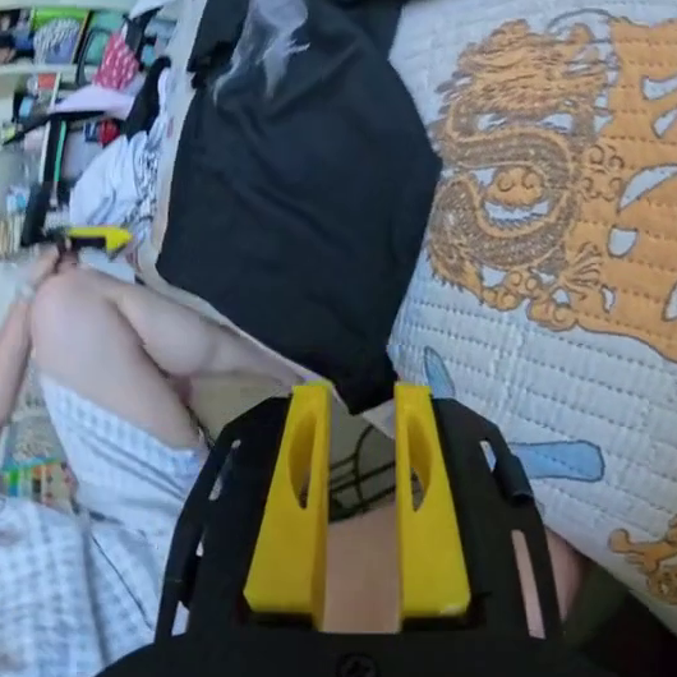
What's the camera depth reading for the spot at [526, 235]?
15.0cm.
Please report the distance between the lens and the spot at [479, 132].
16.3cm.
How far is the spot at [474, 102] from where the picture was taken?
16.4cm.
Depth-wise, which is further back, the spot at [510, 197] or the spot at [478, 492]?
The spot at [510, 197].
In this picture, how far from the camera is the spot at [307, 205]?
27.1cm.
